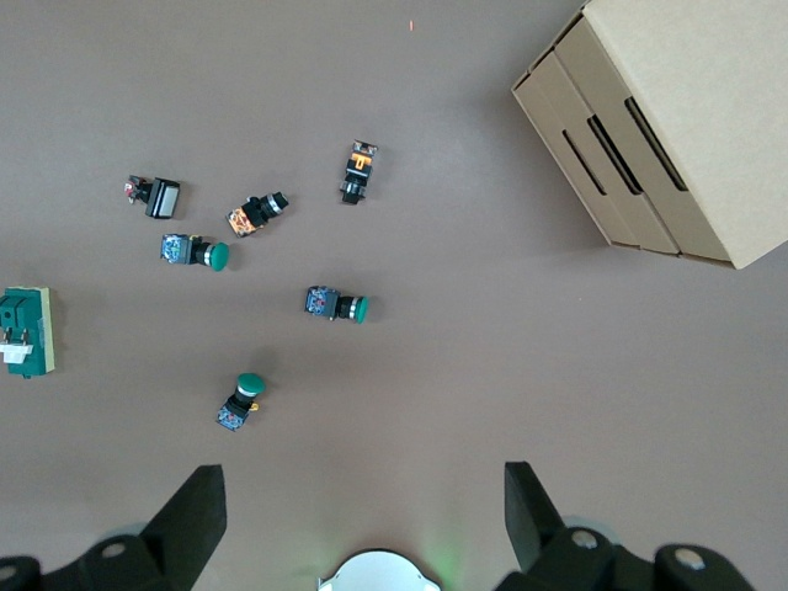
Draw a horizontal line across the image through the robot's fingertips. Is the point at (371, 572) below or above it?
below
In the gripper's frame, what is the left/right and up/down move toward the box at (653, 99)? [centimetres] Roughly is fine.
right: 21; up: 19
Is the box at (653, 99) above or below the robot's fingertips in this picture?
above
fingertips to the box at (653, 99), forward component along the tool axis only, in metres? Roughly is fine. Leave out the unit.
0.22
